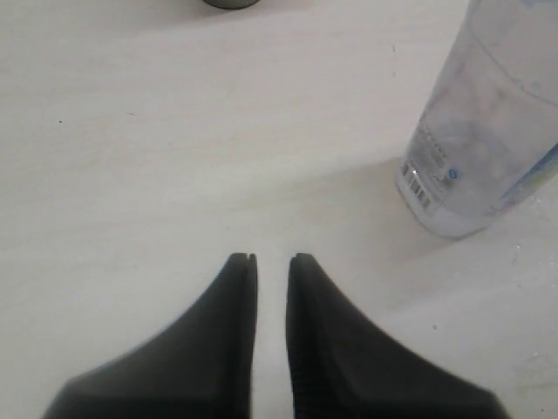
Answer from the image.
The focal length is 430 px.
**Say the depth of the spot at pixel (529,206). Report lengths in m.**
0.287

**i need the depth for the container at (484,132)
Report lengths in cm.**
21.4

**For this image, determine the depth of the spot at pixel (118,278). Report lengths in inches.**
9.9

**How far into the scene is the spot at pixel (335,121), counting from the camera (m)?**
0.316

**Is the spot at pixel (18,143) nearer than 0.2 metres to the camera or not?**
no

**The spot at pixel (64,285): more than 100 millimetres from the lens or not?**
yes

